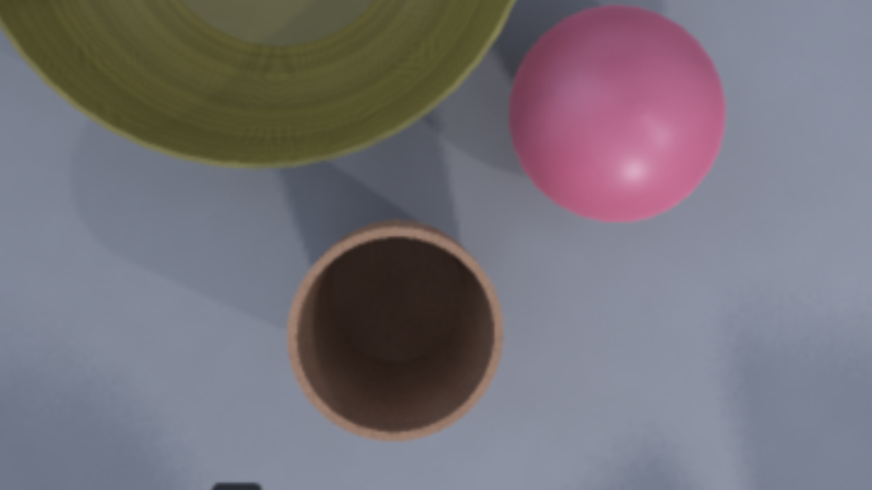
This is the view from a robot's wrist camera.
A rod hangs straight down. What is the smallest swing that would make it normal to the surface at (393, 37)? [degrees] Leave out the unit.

38

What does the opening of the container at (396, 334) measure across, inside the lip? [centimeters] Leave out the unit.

5.1

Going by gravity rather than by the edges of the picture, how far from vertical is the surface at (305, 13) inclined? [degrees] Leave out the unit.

90

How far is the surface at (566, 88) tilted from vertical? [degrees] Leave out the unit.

51

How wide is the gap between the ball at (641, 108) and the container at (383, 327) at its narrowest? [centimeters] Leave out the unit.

2.9

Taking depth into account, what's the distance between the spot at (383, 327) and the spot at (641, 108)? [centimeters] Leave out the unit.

11.9

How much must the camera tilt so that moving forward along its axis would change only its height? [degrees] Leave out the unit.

5

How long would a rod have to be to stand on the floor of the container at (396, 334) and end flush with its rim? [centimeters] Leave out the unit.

7.8

